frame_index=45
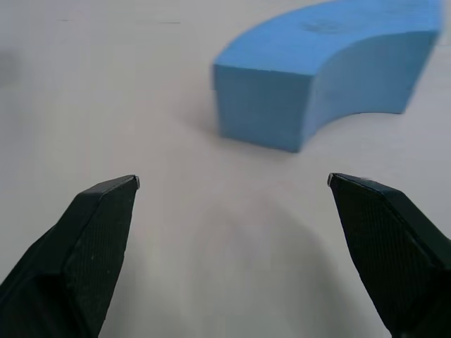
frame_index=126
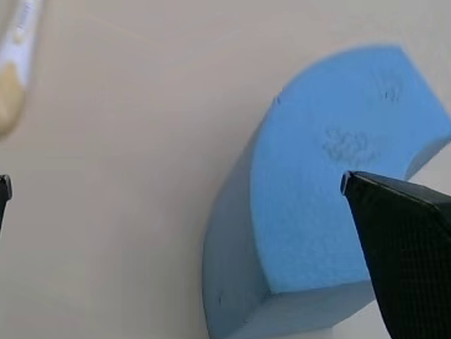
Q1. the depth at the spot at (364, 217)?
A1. 100mm

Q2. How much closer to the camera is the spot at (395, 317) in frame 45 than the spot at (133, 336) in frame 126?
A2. 90mm

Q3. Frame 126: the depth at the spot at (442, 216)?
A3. 78mm

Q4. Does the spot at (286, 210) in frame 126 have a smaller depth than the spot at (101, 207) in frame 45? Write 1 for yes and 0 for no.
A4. 0

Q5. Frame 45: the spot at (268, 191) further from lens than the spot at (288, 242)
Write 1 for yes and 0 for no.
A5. 1

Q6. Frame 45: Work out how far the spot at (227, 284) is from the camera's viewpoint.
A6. 115mm

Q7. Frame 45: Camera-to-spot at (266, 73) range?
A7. 128mm

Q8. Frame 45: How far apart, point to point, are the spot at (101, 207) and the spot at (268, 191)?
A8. 89mm

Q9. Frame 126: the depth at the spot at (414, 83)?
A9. 180mm

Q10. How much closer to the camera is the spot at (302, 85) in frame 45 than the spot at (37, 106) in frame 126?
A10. 78mm

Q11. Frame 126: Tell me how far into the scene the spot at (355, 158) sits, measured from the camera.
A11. 155mm

